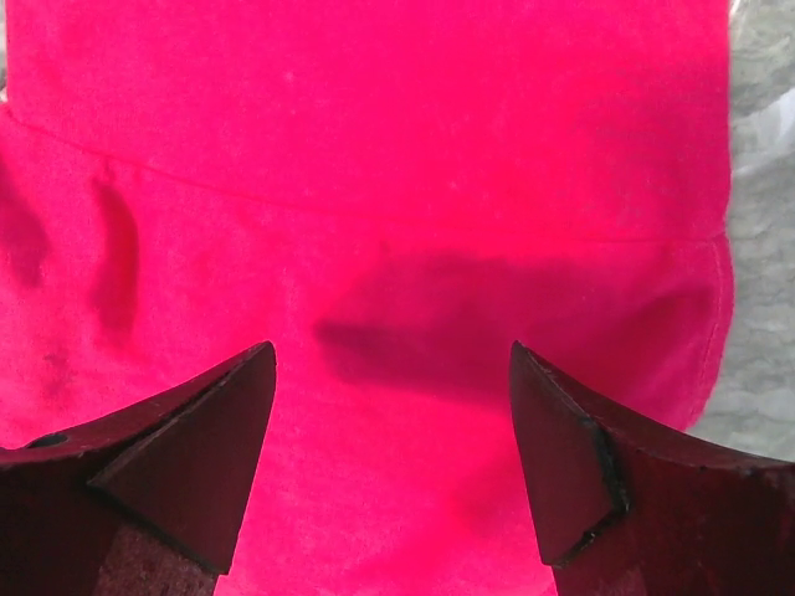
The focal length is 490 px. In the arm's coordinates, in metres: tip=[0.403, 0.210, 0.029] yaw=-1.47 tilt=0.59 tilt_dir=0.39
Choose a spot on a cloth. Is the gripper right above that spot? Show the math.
Cloth: pixel (393, 191)
Spot straight below the gripper: (398, 340)
Gap right in the picture ≈ -0.001 m
Gap up in the picture ≈ 0.048 m
Picture right, in the arm's axes = (cos(yaw), sin(yaw)) = (cos(-1.47), sin(-1.47)) = (0.101, -0.995)
Picture up, in the arm's axes = (-sin(yaw), cos(yaw)) = (0.995, 0.101)
Move = gap right × picture right + gap up × picture up = -0.001 × (0.101, -0.995) + 0.048 × (0.995, 0.101) = (0.048, 0.006) m
Goal = tip + move = (0.403, 0.210) + (0.048, 0.006) = (0.451, 0.216) m
Length of the move = √(0.048² + 0.006²) = 0.048 m
Lined up (within 0.02 m)? 0.048 ≥ 0.02, so no
